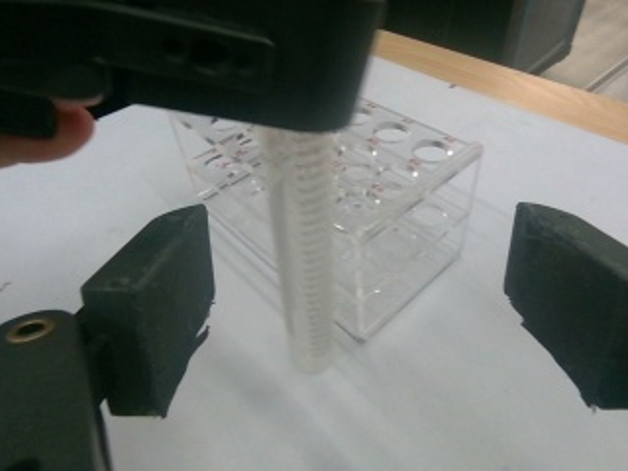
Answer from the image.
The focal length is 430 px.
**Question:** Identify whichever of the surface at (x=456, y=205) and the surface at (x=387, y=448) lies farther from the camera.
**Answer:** surface at (x=456, y=205)

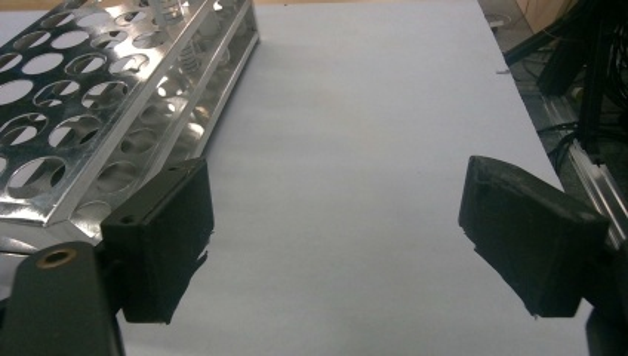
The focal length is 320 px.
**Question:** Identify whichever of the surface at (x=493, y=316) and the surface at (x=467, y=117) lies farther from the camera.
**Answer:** surface at (x=467, y=117)

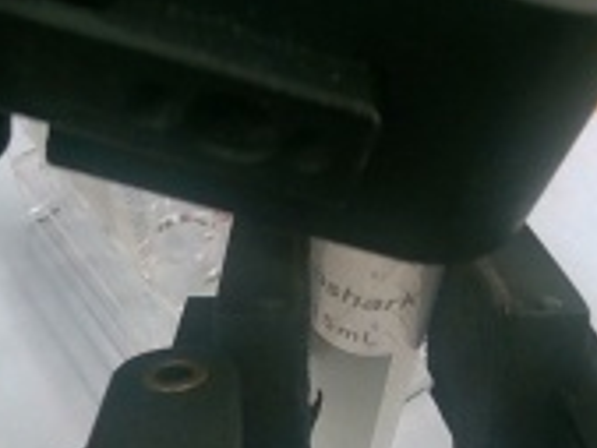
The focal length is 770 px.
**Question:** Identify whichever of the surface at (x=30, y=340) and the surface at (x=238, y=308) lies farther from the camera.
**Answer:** surface at (x=30, y=340)

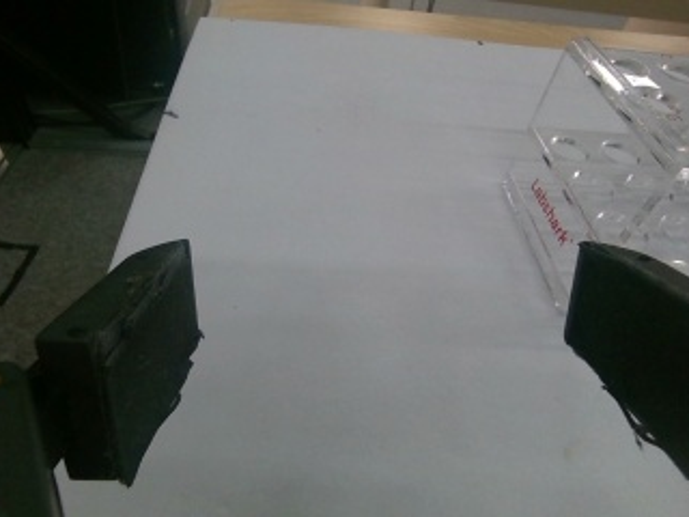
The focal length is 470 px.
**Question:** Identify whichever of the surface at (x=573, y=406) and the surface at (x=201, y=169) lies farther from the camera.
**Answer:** surface at (x=201, y=169)

